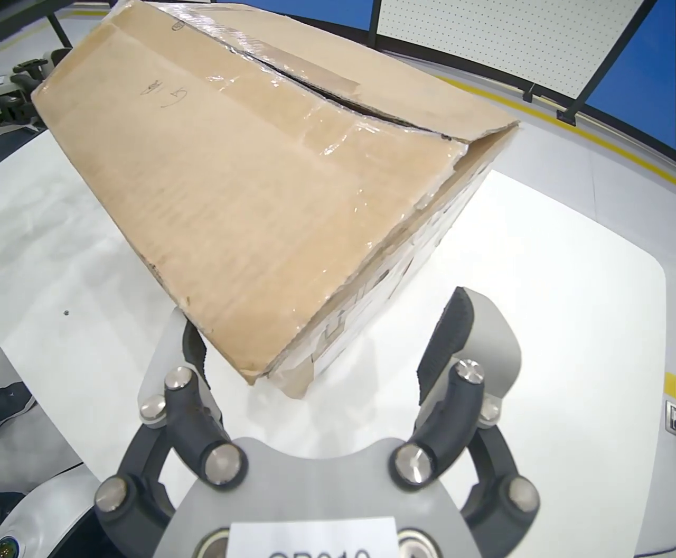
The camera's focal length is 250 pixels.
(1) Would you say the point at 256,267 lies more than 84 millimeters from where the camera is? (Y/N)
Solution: Y.
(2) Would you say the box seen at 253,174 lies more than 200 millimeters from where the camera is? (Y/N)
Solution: N.
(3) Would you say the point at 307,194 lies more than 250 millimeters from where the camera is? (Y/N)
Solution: N.
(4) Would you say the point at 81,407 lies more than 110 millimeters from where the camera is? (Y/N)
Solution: Y.
